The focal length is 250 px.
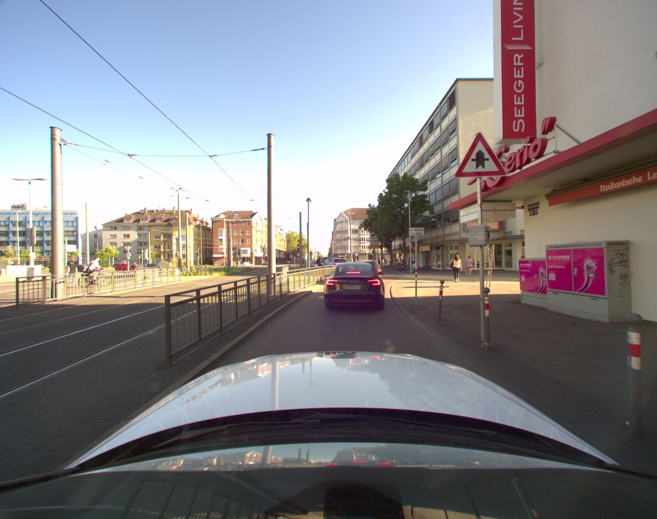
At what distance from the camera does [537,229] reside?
7472 millimetres

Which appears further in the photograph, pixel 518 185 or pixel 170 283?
pixel 170 283

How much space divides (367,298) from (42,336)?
6.96 metres

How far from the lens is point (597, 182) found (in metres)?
5.43

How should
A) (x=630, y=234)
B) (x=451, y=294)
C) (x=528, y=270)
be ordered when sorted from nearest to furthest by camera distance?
(x=630, y=234) → (x=528, y=270) → (x=451, y=294)

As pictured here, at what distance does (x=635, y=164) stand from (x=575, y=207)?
153 centimetres

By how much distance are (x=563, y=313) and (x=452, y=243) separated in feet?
74.1

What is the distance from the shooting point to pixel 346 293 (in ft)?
22.6

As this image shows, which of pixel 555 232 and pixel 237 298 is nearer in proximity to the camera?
pixel 237 298

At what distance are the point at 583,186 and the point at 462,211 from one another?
3.52 metres

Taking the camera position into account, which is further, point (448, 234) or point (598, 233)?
point (448, 234)

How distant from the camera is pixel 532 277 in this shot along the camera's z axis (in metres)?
7.25

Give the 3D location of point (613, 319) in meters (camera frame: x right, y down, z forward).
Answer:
(5.93, 1.29, 5.21)

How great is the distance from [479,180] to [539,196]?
5.03m

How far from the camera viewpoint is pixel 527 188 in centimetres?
685

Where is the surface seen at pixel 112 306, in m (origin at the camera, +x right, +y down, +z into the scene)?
(-7.29, 1.58, 8.11)

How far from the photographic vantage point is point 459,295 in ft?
31.5

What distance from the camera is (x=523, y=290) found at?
7.62 metres

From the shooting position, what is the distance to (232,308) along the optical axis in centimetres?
527

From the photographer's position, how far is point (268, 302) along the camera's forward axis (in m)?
7.48

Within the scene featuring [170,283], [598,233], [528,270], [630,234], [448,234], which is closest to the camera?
[630,234]

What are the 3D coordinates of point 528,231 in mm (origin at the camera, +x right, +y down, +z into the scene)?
(6180, -827, 7764)

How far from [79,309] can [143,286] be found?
685 cm
